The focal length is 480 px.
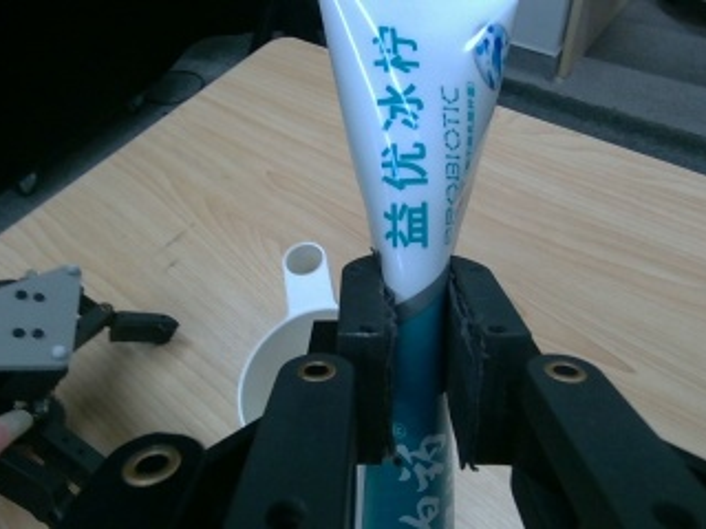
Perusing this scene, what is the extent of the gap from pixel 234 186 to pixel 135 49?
1.228 m

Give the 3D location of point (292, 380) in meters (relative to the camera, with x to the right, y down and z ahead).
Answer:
(-0.008, 0.016, 0.068)

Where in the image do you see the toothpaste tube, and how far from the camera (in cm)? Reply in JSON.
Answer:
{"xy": [422, 164], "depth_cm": 8.2}

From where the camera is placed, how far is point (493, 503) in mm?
253

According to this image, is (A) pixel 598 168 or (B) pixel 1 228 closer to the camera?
(A) pixel 598 168

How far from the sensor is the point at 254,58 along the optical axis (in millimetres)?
552

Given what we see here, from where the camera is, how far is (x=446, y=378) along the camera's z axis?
0.308 feet

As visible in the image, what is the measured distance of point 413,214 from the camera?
0.279ft

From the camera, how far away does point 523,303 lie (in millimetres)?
320

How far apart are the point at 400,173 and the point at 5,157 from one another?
1.542 meters

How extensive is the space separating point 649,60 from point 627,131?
32.5 centimetres

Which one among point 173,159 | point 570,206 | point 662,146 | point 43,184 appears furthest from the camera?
point 43,184

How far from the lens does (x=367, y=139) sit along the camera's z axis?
8.3cm

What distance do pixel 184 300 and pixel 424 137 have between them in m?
0.321

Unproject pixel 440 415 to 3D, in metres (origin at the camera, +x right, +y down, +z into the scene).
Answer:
(0.017, 0.030, 0.094)

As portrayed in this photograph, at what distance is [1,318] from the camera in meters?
0.214

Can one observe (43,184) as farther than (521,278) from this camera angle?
Yes

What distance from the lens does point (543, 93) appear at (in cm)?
139.2
